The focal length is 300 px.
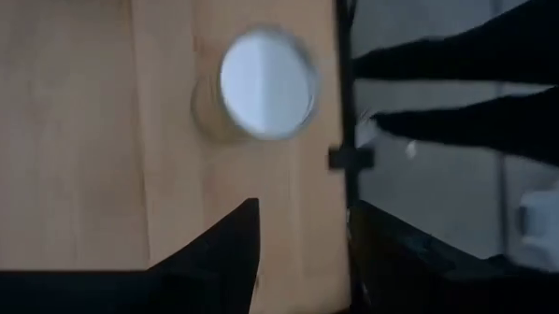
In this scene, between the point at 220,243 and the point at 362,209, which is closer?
the point at 220,243

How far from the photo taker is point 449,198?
1320 millimetres

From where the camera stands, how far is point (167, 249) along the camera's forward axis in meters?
0.25

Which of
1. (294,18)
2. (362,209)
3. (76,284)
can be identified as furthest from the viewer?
(294,18)

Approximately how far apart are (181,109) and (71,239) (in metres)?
0.13

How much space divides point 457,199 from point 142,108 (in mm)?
1451

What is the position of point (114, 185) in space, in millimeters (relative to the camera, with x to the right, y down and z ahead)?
(-128, 22, 234)

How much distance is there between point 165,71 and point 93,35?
0.06m

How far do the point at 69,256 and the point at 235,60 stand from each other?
187mm

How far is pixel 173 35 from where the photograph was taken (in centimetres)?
25.3

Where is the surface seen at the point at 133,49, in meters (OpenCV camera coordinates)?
(-0.116, -0.085, 0.240)

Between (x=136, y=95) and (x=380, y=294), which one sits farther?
(x=136, y=95)

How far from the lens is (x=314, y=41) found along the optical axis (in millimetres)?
313

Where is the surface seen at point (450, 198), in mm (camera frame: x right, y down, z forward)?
(756, 184, 1325)

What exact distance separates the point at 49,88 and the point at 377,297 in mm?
250

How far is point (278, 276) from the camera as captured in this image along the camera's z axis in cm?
29.5

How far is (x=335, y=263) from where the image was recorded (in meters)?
0.33

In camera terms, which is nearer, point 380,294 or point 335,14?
point 380,294

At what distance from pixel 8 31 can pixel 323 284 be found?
33.9 cm

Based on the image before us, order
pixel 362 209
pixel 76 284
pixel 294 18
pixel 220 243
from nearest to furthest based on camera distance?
pixel 76 284 → pixel 220 243 → pixel 362 209 → pixel 294 18

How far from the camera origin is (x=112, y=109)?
234 millimetres

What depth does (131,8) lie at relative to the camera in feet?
0.79

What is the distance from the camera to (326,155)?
320 mm
